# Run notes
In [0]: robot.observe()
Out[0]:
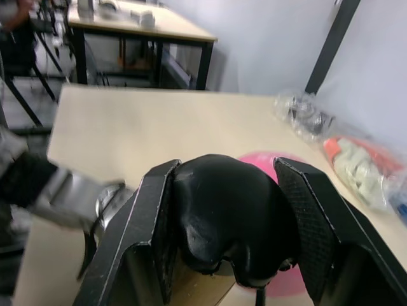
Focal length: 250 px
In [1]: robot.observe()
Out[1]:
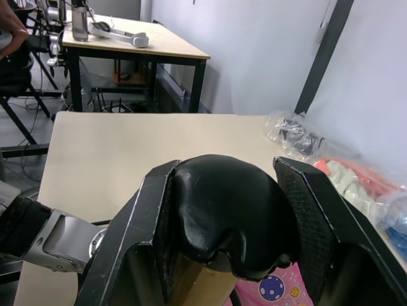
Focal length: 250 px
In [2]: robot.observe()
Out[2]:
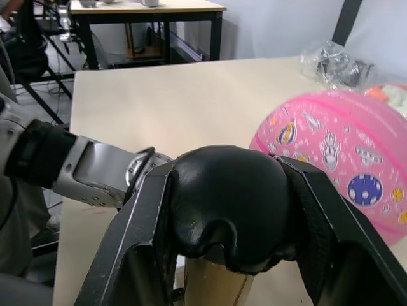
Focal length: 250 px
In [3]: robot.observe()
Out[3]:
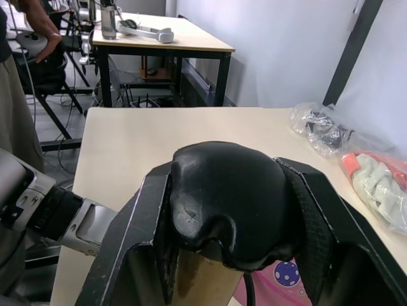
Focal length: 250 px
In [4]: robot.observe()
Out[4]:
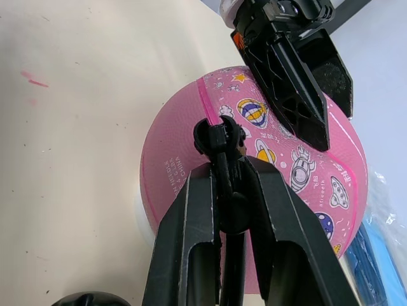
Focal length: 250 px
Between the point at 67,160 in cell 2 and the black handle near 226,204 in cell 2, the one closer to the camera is the black handle near 226,204 in cell 2.
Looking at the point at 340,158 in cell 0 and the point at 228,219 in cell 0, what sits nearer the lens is the point at 228,219 in cell 0.
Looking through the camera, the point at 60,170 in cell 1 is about 20.6 in away.
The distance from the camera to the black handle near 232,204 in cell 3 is 2.6 in.
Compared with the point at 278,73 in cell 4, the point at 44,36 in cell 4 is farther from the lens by 5.0 in.
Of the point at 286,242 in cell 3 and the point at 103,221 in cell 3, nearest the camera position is the point at 286,242 in cell 3.
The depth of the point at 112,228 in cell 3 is 2.4 in.
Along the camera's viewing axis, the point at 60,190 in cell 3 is 12.1 in out.
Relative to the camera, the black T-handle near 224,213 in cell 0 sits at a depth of 2.7 in.
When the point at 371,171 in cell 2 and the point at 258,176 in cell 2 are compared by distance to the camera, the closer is the point at 258,176 in cell 2.
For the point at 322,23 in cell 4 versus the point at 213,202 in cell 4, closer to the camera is the point at 213,202 in cell 4.
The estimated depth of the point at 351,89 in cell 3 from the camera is 35.4 in.
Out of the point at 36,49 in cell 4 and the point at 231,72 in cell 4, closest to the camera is the point at 231,72 in cell 4.
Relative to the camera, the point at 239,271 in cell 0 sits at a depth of 2.5 in.
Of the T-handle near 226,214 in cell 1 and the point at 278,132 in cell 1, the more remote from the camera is the point at 278,132 in cell 1.
